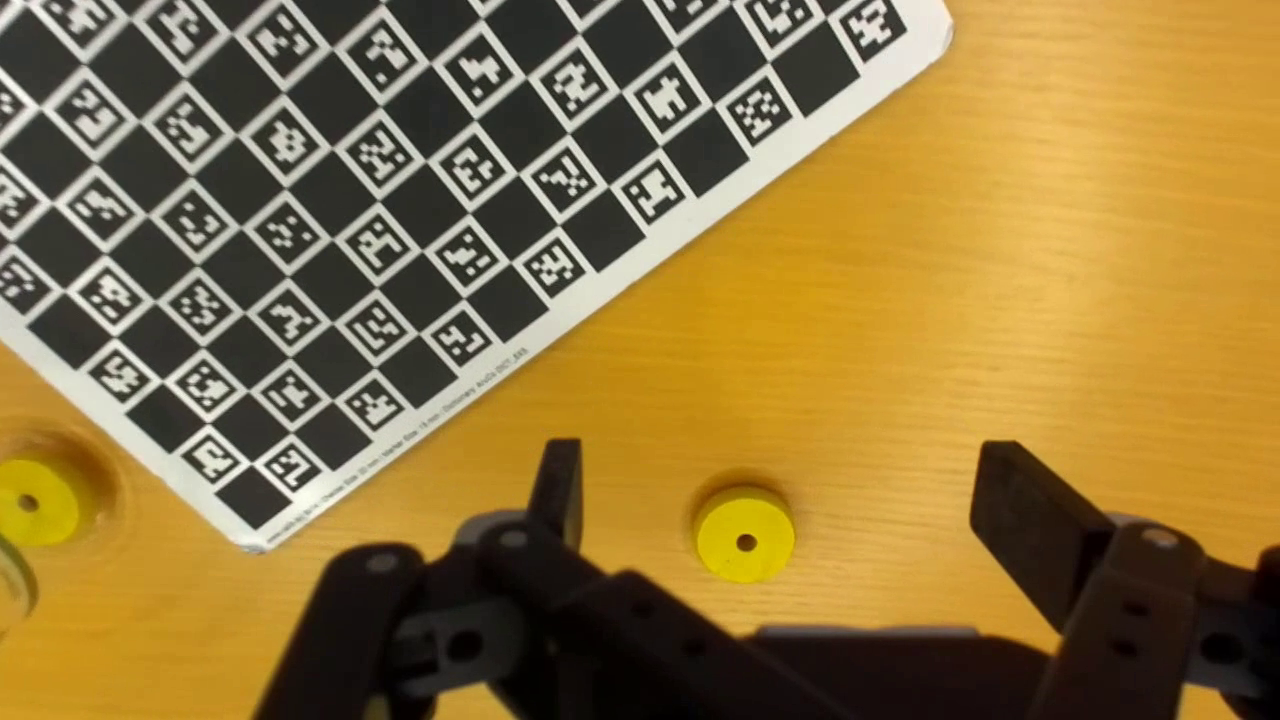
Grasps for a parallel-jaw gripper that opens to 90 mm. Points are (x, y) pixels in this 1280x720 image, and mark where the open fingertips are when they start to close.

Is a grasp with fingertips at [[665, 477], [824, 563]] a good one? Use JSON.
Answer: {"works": true}

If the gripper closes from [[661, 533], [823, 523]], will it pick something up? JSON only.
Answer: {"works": true}

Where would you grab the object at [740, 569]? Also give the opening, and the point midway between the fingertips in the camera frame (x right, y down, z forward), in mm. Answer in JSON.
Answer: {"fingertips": [[666, 546], [821, 509]], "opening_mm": 59, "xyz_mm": [37, 61, 271]}

